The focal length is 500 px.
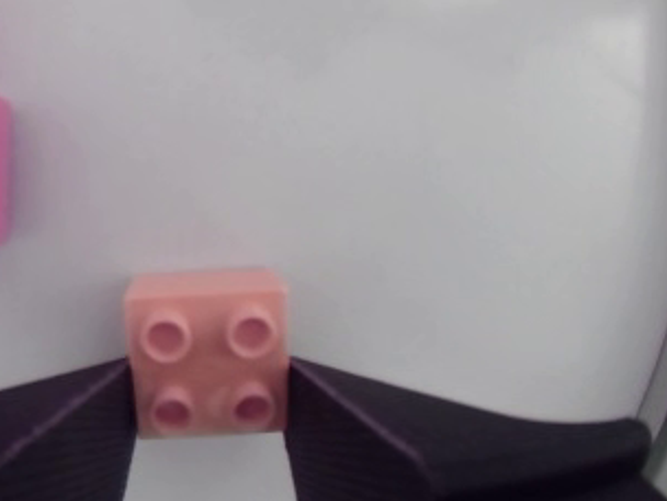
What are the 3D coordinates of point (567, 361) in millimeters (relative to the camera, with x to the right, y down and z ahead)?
(79, 36, 149)

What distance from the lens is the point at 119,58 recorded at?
96 millimetres

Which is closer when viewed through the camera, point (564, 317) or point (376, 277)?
point (376, 277)

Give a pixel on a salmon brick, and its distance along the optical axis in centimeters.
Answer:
[211, 326], 8.7 centimeters

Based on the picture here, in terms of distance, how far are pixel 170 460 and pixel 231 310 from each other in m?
0.06

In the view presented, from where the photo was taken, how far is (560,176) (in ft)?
0.45

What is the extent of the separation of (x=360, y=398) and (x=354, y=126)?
0.07 m

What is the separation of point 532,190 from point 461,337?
0.04 meters

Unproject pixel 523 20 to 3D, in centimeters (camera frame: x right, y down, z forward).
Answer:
(5.8, -6.3, 12.6)

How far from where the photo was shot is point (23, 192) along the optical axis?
9.3 centimetres

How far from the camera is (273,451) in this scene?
0.12m

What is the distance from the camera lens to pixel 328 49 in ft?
0.36

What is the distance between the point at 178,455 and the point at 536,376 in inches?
4.26

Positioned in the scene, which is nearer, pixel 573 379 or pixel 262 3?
pixel 262 3

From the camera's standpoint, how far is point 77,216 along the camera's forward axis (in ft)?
0.32

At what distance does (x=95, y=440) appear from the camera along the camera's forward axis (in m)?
0.07

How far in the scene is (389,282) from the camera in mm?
124

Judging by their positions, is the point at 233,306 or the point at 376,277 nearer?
the point at 233,306
